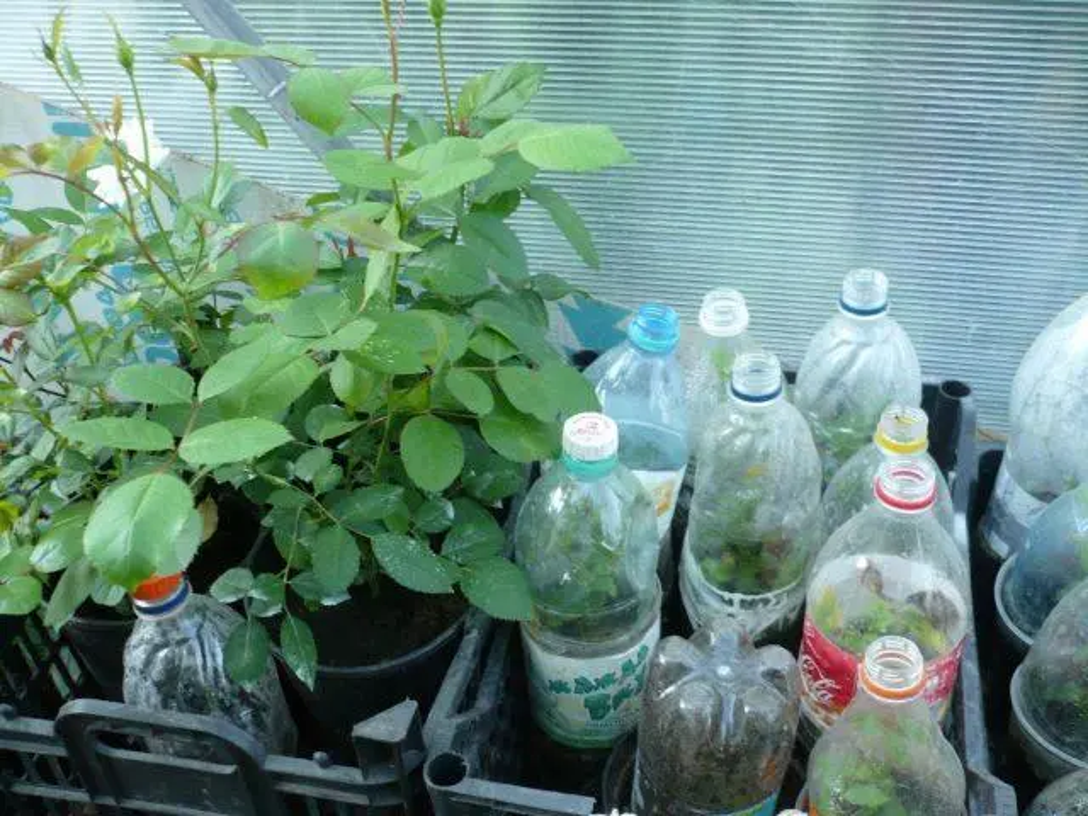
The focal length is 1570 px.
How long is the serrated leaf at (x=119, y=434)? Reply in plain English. About 6.6 centimeters, I think.
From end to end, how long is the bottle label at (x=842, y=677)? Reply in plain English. Somewhere around 10.3 centimeters.
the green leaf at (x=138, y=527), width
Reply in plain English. About 6.4 centimeters.
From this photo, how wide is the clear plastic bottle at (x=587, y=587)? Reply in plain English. Maybe 9.1 centimeters.
